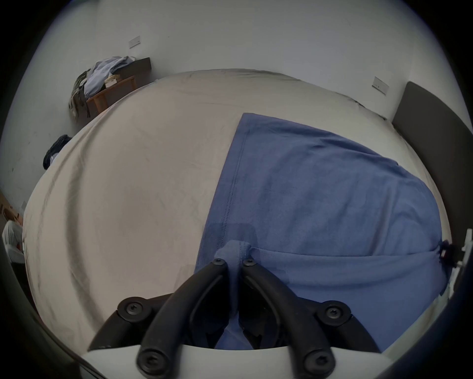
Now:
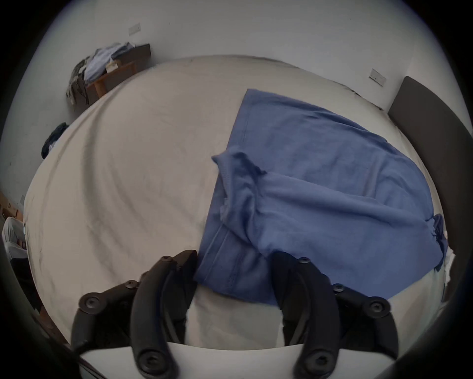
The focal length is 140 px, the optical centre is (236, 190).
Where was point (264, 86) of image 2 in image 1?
[263, 108]
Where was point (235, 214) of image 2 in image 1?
hidden
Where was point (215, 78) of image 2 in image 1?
[210, 99]
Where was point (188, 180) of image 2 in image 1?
[165, 250]
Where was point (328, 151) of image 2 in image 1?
[336, 195]
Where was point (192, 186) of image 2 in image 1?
[169, 258]
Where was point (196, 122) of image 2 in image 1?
[179, 164]
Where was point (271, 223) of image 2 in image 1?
hidden
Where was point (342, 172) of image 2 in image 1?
[351, 224]
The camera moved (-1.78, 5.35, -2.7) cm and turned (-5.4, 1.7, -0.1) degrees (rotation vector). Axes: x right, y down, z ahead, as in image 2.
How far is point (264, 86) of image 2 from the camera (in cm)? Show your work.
Same point in image 1: (263, 108)
Lens distortion: too large to triangulate
Depth by eye ≈ 31.1 cm
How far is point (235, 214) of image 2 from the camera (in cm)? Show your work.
Same point in image 1: hidden, so can't triangulate
Depth by eye ≈ 13.1 cm
